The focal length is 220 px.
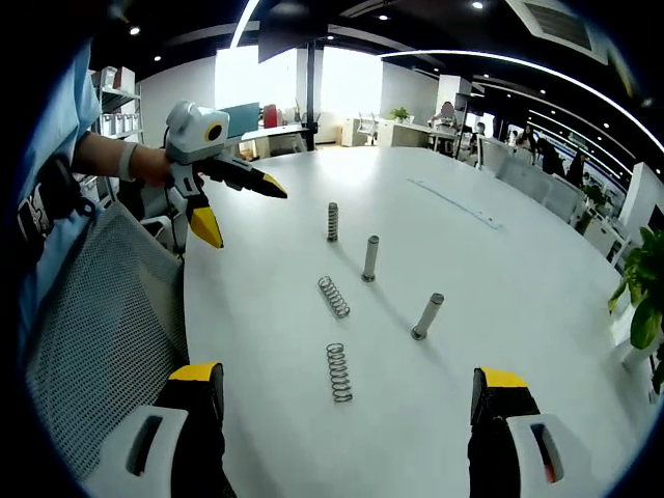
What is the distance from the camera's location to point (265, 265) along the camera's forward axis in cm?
27.8

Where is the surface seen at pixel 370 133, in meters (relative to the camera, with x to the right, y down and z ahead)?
(0.562, -2.456, 3.594)

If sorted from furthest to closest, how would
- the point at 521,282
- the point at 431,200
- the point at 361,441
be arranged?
the point at 431,200, the point at 521,282, the point at 361,441

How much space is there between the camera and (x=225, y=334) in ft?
0.642

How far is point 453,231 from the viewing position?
0.367 metres

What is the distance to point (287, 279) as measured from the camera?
26.0cm

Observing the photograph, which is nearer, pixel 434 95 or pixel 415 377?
pixel 415 377

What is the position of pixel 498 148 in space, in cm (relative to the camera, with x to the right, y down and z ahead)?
(118.2, -86.5, 117.0)

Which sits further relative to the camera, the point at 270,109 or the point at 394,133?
the point at 394,133

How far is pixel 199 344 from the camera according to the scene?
18.1cm

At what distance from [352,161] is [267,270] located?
22.50 inches

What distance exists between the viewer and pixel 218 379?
0.074m

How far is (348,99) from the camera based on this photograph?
11.893 feet

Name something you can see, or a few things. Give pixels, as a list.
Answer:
- grey mesh chair (94, 343)

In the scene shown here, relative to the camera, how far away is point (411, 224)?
0.373m

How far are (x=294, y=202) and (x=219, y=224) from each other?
155 mm

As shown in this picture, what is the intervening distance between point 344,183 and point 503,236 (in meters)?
0.392

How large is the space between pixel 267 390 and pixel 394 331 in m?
0.134
